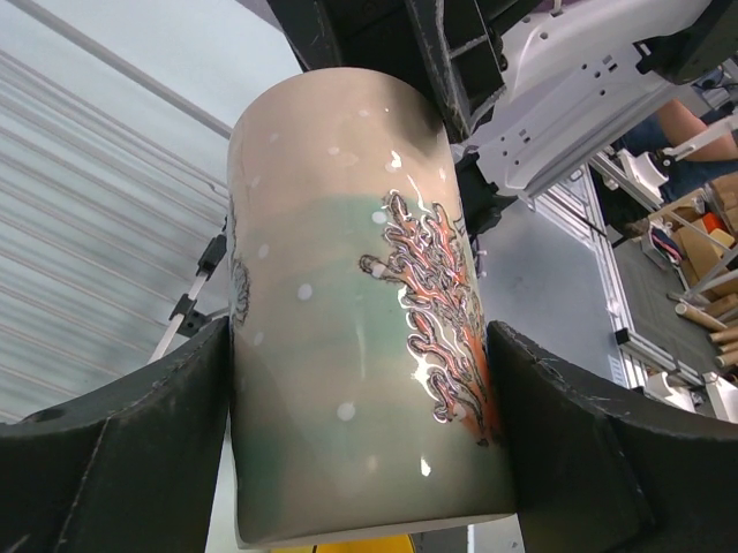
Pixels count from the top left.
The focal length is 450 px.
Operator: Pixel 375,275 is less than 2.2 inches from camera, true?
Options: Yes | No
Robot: No
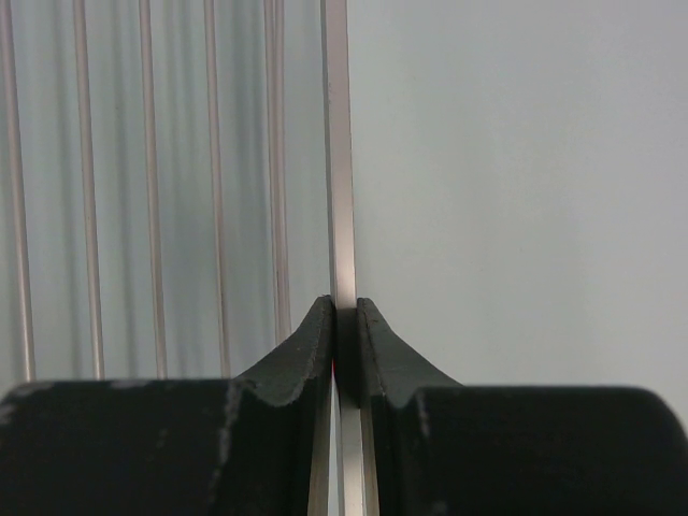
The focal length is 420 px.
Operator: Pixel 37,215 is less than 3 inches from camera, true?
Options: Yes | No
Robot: No
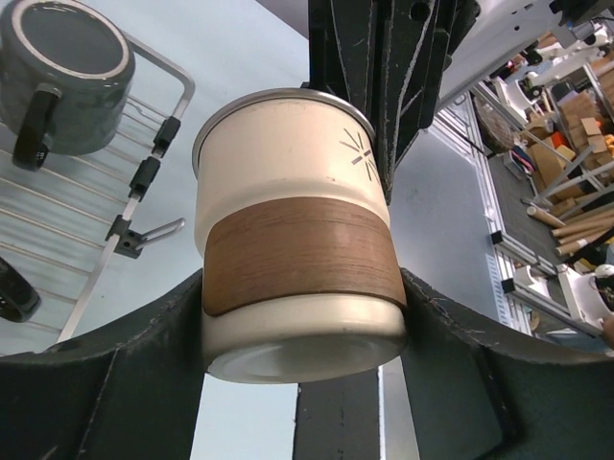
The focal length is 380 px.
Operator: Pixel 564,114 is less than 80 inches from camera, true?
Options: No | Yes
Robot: No
